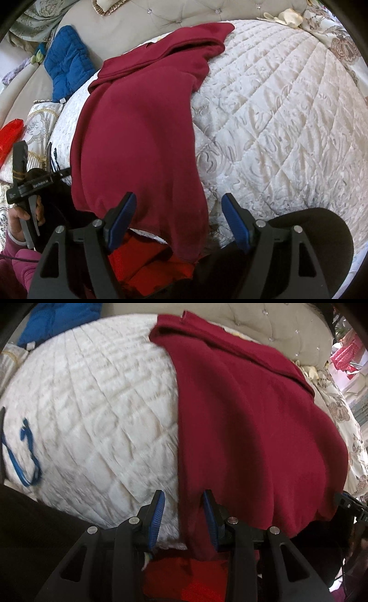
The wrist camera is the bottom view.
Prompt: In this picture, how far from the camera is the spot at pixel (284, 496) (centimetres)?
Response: About 12.2 cm.

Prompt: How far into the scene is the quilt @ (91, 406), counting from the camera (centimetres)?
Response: Around 12.1 cm.

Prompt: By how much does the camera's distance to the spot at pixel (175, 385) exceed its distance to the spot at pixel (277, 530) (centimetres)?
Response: Roughly 8.3 cm farther from the camera.

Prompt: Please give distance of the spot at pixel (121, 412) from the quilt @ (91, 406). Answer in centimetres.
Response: approx 3.8 cm

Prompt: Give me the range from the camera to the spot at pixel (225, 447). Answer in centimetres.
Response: That's 12.5 cm.

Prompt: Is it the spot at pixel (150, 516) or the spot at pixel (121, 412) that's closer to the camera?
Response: Pretty sure it's the spot at pixel (150, 516).

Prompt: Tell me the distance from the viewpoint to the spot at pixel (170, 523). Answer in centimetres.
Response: Its depth is about 12.3 cm.

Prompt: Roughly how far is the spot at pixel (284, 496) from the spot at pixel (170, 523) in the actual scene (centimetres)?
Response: I'd say 12.3 cm.

